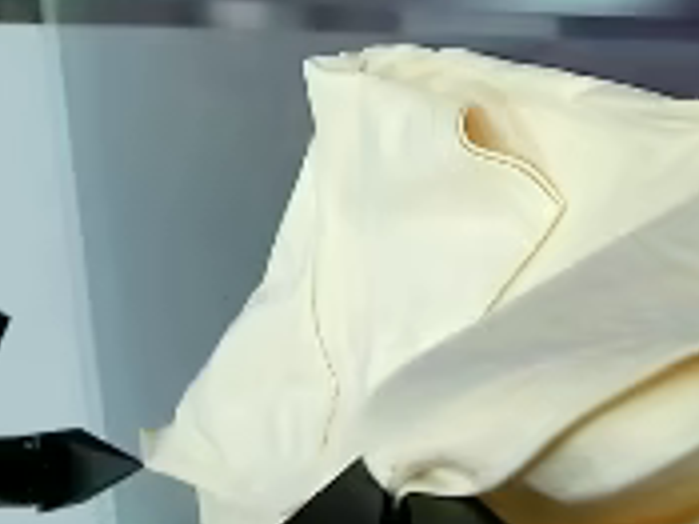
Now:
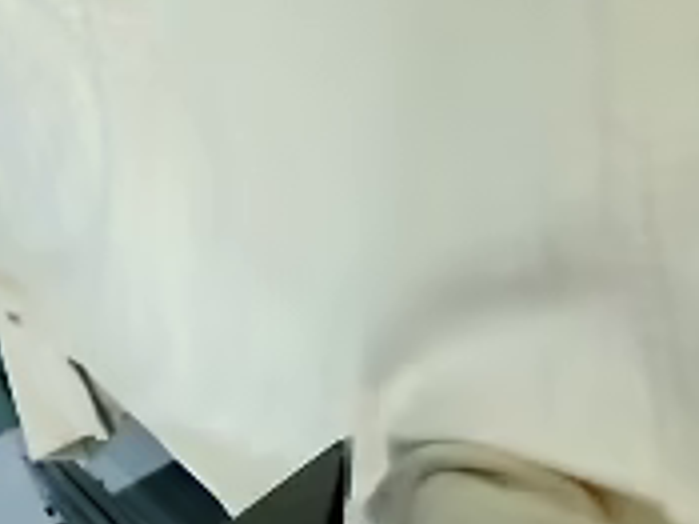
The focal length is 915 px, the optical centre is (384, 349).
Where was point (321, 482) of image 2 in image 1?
on the gripper
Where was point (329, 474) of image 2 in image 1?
on the gripper
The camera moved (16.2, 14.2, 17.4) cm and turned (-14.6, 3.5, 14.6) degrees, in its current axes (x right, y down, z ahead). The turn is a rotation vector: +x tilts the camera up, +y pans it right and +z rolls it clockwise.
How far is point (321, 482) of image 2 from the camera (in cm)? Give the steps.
Same point in image 1: it moves with the camera, so can't triangulate
Estimated depth ≈ 17.6 cm
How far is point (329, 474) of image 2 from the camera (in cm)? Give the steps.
Same point in image 1: it moves with the camera, so can't triangulate
Estimated depth ≈ 18.1 cm
